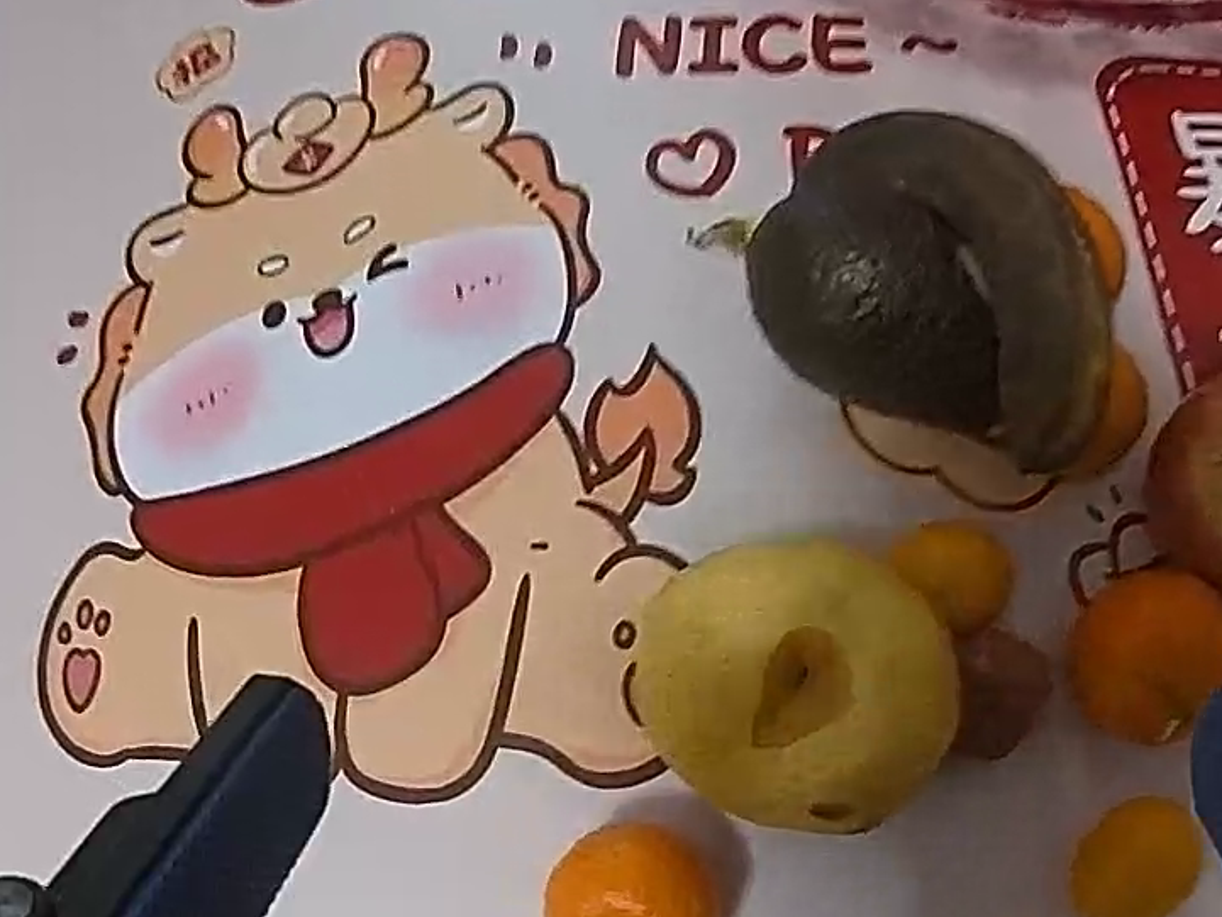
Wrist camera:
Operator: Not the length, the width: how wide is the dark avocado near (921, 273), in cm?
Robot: 9.4 centimeters
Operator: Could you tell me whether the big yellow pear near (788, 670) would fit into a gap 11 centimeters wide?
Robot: Yes
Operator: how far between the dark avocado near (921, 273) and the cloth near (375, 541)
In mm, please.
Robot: 167 millimeters
